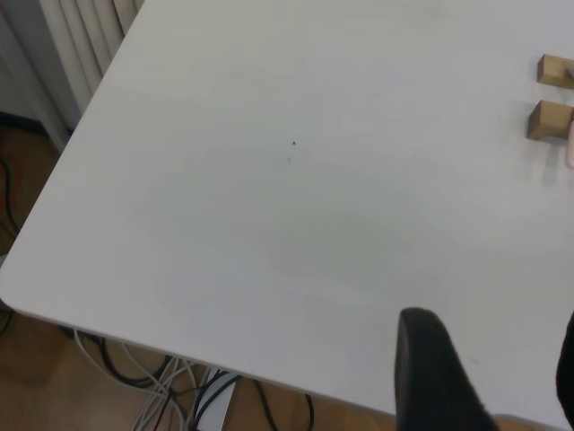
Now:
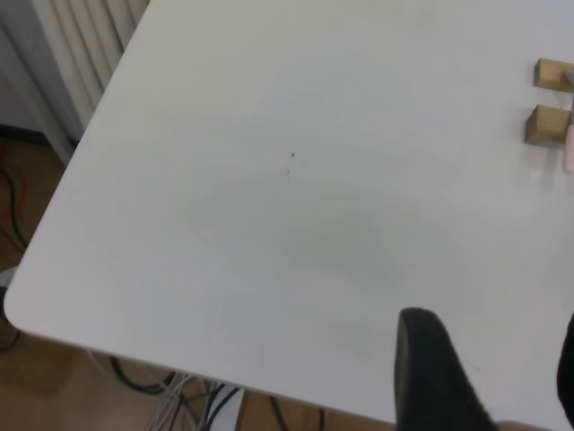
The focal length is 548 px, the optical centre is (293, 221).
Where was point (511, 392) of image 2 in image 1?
[507, 386]
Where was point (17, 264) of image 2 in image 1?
[9, 249]
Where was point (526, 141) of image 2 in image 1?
[528, 136]
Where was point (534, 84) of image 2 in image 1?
[538, 80]
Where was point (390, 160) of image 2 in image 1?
[391, 150]
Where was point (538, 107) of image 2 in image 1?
[541, 102]
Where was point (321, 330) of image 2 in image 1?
[316, 318]
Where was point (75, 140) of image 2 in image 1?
[71, 130]
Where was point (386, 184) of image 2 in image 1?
[386, 174]
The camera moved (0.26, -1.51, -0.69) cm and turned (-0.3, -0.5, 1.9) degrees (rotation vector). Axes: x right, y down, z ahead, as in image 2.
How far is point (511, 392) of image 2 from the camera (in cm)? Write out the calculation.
Match in image 1: (507, 386)
Lens distortion: small
Corrected for the turn = (507, 386) rotated by (0.3, 0.5, -1.9) degrees = (518, 376)
Shift in y = 376 - 392 = -16 px
Pixels from centre = 376 - 221 = 155 px
Depth = (focal length * move down - pixels from centre * move ahead) / shift = (548 * (-1.51) - 155 * (-0.69)) / (-16) = (-827.48 - (-106.95)) / (-16) = -720.53 / (-16) = 45.0 cm
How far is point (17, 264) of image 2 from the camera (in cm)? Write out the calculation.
Match in image 1: (9, 249)
Lens distortion: small
Corrected for the turn = (9, 249) rotated by (0.3, 0.5, -1.9) degrees = (16, 255)
Shift in y = 255 - 264 = -9 px, too small to triangulate
Depth ≈ 149.9 cm
